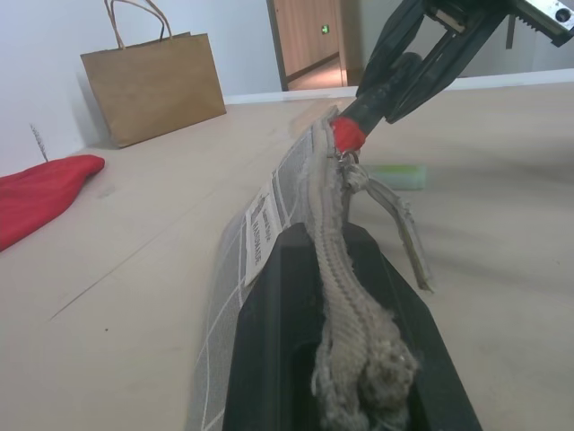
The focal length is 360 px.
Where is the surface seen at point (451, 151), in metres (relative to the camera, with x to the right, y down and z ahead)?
(0.154, -0.060, 0.336)

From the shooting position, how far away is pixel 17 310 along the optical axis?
0.241 metres

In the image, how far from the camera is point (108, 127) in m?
0.589

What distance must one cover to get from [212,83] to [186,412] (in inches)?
24.27

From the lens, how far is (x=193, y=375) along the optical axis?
0.536 ft

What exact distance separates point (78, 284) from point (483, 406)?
10.25 inches

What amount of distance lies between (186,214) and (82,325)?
13.6 cm

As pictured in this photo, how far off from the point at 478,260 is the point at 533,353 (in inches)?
2.44

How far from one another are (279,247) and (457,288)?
0.147 metres

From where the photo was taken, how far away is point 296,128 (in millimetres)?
512

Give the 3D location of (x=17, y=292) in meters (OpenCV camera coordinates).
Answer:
(-0.205, 0.059, 0.262)

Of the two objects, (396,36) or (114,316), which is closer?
(396,36)

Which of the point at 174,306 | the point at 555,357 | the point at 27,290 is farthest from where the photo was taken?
the point at 27,290

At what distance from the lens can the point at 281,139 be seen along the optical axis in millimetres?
479

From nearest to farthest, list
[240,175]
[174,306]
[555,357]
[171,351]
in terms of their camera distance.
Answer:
[555,357]
[171,351]
[174,306]
[240,175]

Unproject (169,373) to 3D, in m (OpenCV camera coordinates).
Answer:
(-0.059, 0.077, 0.170)

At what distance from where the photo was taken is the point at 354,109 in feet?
0.593

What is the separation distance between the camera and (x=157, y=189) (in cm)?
40.1

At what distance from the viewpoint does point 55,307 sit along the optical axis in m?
0.236

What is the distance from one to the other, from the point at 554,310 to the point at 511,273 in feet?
0.092

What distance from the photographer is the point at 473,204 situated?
25.0cm

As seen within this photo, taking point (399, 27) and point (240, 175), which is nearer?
point (399, 27)

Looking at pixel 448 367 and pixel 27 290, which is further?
pixel 27 290
